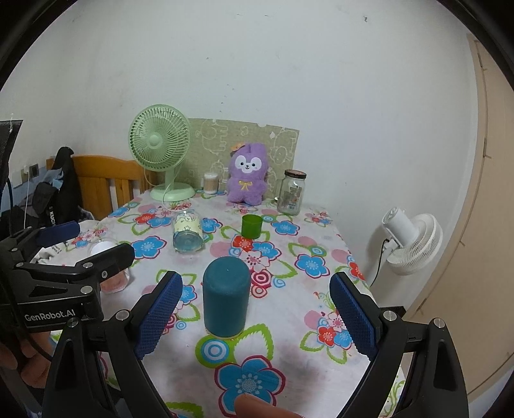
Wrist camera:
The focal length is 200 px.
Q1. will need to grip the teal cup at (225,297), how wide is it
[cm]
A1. It's about 5.3 cm across.

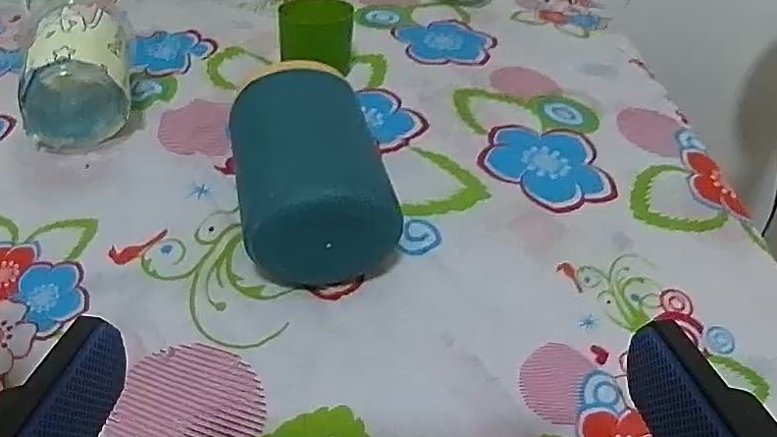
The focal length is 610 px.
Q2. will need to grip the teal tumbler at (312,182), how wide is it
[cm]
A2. It's about 6.1 cm across.

